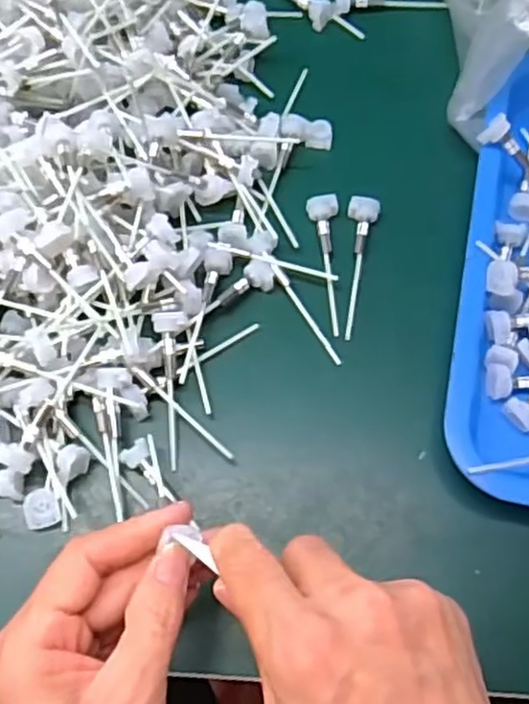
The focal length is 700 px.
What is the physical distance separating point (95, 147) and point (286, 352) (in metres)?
0.15

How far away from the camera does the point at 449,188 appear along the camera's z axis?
17.02 inches

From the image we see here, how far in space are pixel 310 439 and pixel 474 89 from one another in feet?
0.75

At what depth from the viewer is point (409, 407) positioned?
0.38 meters

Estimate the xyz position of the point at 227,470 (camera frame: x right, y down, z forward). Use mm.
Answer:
(-19, 62, 370)

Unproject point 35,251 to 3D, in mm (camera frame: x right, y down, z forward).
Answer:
(-116, -51, 358)

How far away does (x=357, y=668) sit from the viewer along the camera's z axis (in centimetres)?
21.2

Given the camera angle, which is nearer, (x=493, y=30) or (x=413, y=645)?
(x=413, y=645)

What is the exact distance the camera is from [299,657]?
210 millimetres

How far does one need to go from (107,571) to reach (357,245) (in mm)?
236

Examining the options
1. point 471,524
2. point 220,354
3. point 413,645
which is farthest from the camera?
point 220,354

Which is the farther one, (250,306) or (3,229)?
(250,306)

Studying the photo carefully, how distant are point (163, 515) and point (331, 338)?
155mm

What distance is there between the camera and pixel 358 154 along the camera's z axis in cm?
45.2

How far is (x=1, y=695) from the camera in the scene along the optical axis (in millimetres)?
241

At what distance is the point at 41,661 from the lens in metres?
0.25

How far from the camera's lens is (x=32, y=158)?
1.221 ft

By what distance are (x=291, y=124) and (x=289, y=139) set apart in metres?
0.01

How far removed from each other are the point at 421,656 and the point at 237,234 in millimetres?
259

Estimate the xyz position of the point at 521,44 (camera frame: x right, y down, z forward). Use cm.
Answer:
(14.3, -17.1, 38.0)

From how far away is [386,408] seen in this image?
38.0 centimetres

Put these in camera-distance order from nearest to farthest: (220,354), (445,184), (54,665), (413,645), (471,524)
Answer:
1. (413,645)
2. (54,665)
3. (471,524)
4. (220,354)
5. (445,184)
